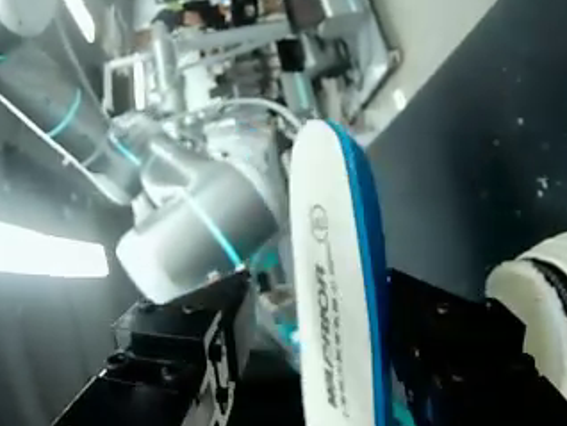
Query: Looking at this photo, is pixel (254, 186) or the insole at (334, 366) farther from where the picture was taken? Tell me briefly.
Result: Probably pixel (254, 186).
Query: In this image, which is closer: pixel (116, 296) or pixel (396, 72)? Tell me briefly.
Result: Should be pixel (396, 72).
Query: Does the camera see pixel (485, 84) at a greater distance than pixel (229, 184)?
Result: No.
Query: From the insole at (334, 366), how far is pixel (254, 186)? Tell me briefly.
Result: 27.2 centimeters or so.
Query: In this picture, how far from the camera is pixel (501, 255)? Tell me briefly.
Result: 22.7 centimeters or so.
Query: If I'm looking through this camera, how far away is pixel (535, 232)? Tell me briefly.
Result: The depth is 18.8 centimeters.
Query: how far is pixel (501, 255) from pixel (535, 232) in real life
Tell me briefly.
Result: Estimated: 4.3 centimeters.
